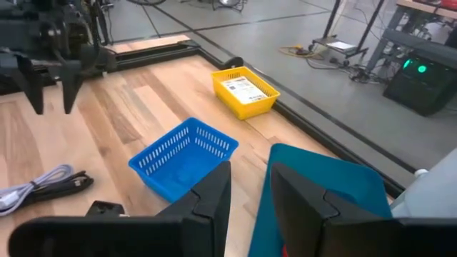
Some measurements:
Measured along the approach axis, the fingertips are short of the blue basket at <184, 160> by 29.5 centimeters.
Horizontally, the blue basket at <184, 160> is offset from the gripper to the left.
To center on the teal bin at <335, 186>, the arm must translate right.
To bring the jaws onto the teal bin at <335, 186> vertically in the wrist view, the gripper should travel 19.2 centimeters down.
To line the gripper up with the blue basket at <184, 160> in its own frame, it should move 9.5 centimeters left and 15.4 centimeters down.
